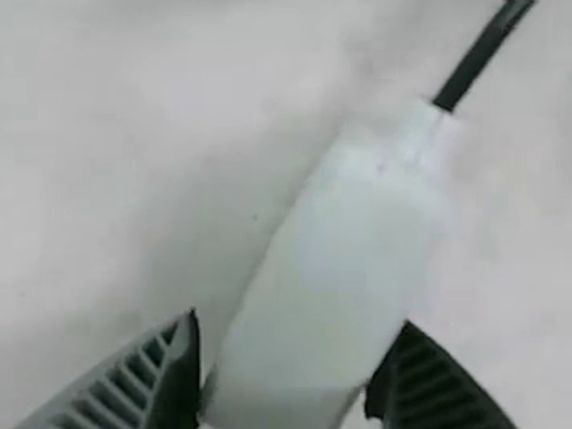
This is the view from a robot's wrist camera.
Which of these two is further from the camera: the surface at (315, 195), the surface at (510, 79)?
Answer:
The surface at (510, 79)
The white connector located at (349, 257) — depth in cm?
Answer:
11.4 cm
Which of the surface at (156, 408) and the surface at (60, 8) is the camera farther from?
Answer:
The surface at (60, 8)
depth from camera for the surface at (529, 84)
In cm, please.
Answer:
14.2 cm
If I'm looking through this camera, how far away is the surface at (532, 49) in cm?
Answer:
13.9 cm
